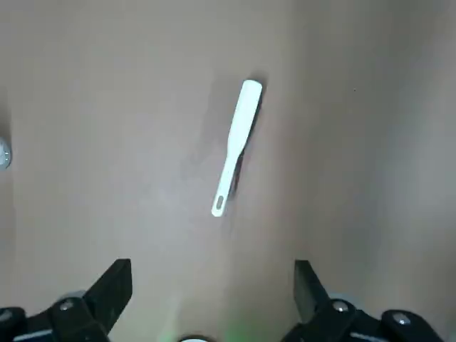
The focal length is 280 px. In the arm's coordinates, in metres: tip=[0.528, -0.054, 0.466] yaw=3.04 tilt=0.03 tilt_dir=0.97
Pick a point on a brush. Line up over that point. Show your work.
Brush: pixel (236, 146)
Going straight down, the gripper lands at: (231, 169)
Gap right in the image ≈ 0.011 m
Gap up in the image ≈ 0.047 m
Image right, in the arm's axes = (cos(yaw), sin(yaw)) = (cos(3.04), sin(3.04)) = (-0.995, 0.101)
Image up, in the arm's axes = (-sin(yaw), cos(yaw)) = (-0.101, -0.995)
Move = gap right × image right + gap up × image up = 0.011 × (-0.995, 0.101) + 0.047 × (-0.101, -0.995) = (-0.016, -0.046) m
New position = tip + move = (0.528, -0.054) + (-0.016, -0.046) = (0.512, -0.100) m
Length of the move = √((-0.016)² + (-0.046)²) = 0.049 m
Lined up to begin with (within 0.02 m)? 0.049 ≥ 0.02, so no
